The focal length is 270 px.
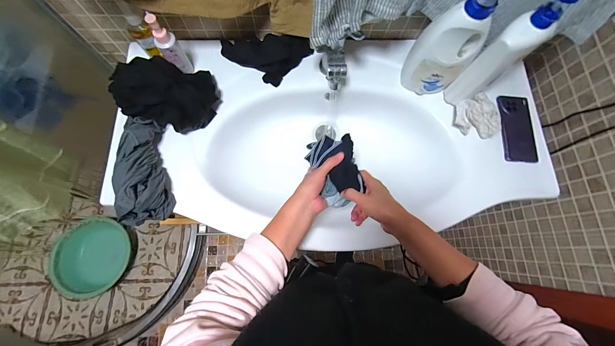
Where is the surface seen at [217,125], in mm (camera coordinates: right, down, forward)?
(-213, -112, 631)

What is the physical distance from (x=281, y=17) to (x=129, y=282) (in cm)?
143.4

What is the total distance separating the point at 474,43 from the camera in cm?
50.1

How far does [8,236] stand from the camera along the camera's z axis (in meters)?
0.434

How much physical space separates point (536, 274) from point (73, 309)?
1943 mm

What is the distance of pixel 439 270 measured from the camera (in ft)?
1.237

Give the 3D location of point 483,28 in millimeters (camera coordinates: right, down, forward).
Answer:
(310, -254, 468)

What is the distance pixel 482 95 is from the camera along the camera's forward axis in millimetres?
609

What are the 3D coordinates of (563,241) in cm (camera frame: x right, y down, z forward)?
(68.7, 18.5, 71.4)

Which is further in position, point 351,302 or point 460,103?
point 460,103

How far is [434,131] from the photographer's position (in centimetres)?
64.5

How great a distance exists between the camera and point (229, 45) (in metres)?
0.658

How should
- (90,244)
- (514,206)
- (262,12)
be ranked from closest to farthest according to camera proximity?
(262,12) → (514,206) → (90,244)

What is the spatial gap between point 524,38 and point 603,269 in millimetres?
578

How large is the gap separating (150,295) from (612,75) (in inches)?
71.68

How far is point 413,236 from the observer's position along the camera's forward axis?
1.283 feet

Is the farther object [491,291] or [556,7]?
[556,7]

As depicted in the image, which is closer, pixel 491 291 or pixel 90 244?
pixel 491 291

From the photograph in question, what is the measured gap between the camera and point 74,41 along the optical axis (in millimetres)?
761

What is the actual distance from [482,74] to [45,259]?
2072mm

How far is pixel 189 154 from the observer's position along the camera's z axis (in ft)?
1.980

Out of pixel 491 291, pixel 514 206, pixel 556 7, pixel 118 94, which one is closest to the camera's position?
pixel 491 291

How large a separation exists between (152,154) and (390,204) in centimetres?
47.6
